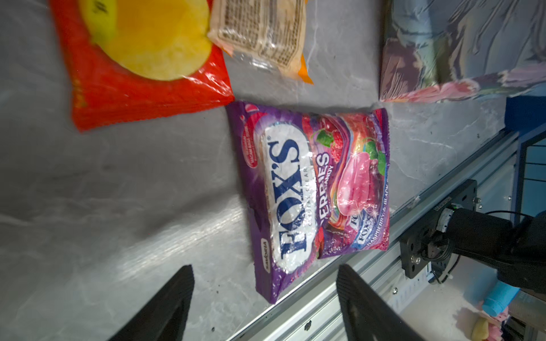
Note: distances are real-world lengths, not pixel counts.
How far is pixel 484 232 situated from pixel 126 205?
0.393 m

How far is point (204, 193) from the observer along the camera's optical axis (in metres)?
0.139

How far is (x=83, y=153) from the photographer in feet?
0.352

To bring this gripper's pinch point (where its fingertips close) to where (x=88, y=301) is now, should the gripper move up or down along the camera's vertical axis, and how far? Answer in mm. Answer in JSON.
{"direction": "down", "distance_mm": 27}

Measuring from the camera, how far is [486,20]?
0.123m

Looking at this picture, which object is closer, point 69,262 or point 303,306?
point 69,262

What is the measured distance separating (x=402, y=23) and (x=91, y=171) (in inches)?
9.83

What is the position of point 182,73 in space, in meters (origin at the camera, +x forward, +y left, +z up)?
(0.108, 0.047, 0.049)

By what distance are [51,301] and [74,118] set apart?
0.100 m

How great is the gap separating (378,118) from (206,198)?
168mm

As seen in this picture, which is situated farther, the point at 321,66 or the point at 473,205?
the point at 473,205

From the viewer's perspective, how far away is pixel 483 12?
0.407ft

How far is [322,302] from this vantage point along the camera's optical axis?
215 millimetres

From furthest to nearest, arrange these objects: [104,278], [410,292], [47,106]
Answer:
[410,292]
[104,278]
[47,106]

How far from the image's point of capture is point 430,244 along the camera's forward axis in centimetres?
27.0

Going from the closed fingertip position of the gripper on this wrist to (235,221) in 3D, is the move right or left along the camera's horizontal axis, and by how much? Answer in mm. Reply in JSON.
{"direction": "left", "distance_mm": 24}

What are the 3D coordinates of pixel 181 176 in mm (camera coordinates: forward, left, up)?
(131, 58, -6)

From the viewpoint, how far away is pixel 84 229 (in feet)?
0.368

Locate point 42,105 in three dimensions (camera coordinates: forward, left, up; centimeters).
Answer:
(9.8, 11.5, 2.9)

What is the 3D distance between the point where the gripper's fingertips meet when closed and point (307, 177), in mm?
63

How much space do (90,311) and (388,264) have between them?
31.4cm

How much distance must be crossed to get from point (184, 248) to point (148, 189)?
4.7cm

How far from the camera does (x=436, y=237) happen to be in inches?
10.94

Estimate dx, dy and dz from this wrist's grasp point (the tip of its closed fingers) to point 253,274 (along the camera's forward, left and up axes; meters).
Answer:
(0.074, 0.010, -0.037)

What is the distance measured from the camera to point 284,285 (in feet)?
0.459

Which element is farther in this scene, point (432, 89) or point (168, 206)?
point (432, 89)

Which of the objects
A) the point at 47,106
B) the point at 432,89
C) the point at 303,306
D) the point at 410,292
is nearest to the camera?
the point at 47,106
